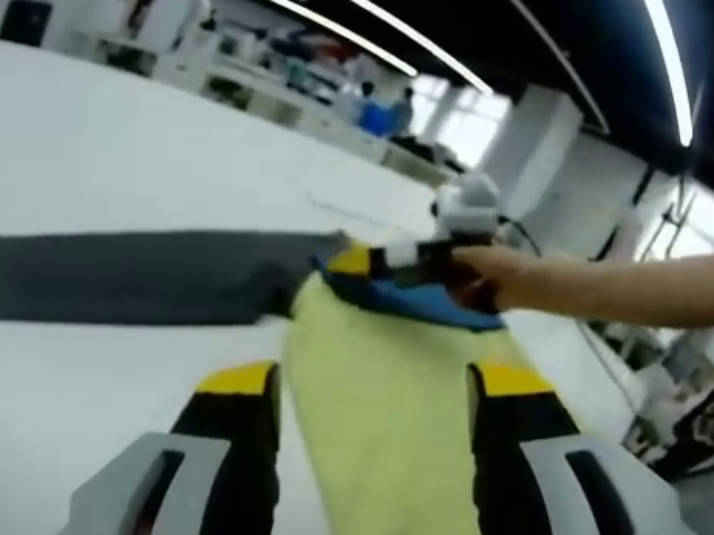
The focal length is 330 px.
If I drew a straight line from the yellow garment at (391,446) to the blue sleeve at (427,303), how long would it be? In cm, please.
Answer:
23.1 cm
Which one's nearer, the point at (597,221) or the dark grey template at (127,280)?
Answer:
the dark grey template at (127,280)
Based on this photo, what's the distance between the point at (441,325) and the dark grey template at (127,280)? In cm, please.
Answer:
34.4 cm
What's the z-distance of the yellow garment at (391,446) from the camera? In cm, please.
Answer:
21.3 cm
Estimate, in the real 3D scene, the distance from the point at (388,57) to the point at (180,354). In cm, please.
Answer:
678.3 cm
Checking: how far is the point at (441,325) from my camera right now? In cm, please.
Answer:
39.8 cm
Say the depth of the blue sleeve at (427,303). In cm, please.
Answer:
41.8 cm
